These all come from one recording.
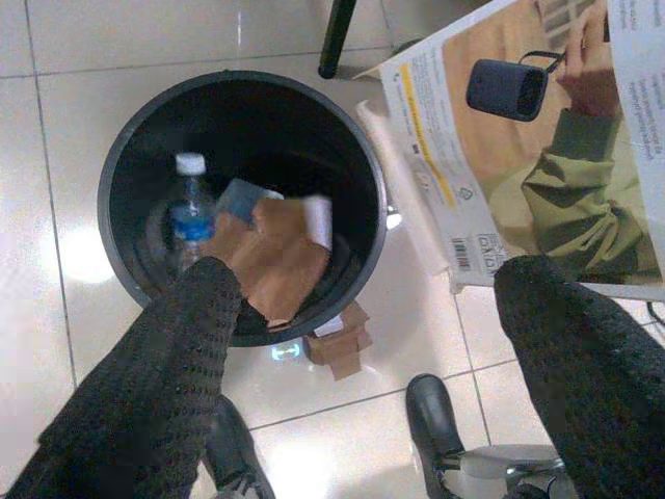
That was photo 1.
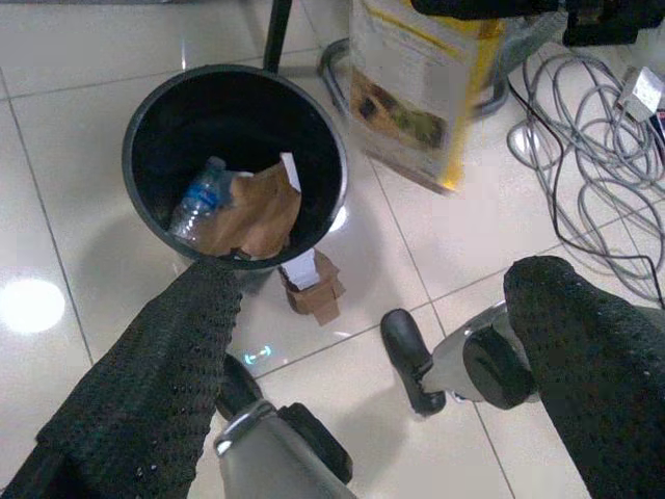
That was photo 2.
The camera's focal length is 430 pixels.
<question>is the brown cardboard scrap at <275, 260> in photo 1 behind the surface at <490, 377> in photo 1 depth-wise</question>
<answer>no</answer>
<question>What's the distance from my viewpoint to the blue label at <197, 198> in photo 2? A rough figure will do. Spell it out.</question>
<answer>six hundred fifteen millimetres</answer>
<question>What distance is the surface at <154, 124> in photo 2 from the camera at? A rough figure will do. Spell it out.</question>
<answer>four hundred ninety-six millimetres</answer>
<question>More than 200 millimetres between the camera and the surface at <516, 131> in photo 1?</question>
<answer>yes</answer>
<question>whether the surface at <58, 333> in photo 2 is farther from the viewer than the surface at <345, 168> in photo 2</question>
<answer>yes</answer>
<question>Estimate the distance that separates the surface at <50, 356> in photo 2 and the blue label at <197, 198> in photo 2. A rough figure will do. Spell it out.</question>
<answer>three hundred eight millimetres</answer>
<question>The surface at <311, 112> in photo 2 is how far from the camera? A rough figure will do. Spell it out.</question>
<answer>five hundred thirty-nine millimetres</answer>
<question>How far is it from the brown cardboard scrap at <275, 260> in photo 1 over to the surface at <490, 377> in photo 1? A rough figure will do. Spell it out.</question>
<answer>three hundred ninety-two millimetres</answer>
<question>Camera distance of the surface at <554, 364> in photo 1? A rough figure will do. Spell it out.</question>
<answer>seventy-eight millimetres</answer>
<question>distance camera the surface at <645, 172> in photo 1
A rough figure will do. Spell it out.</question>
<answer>two hundred fifteen millimetres</answer>
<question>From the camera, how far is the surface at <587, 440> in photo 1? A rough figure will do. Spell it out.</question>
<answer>sixty-seven millimetres</answer>
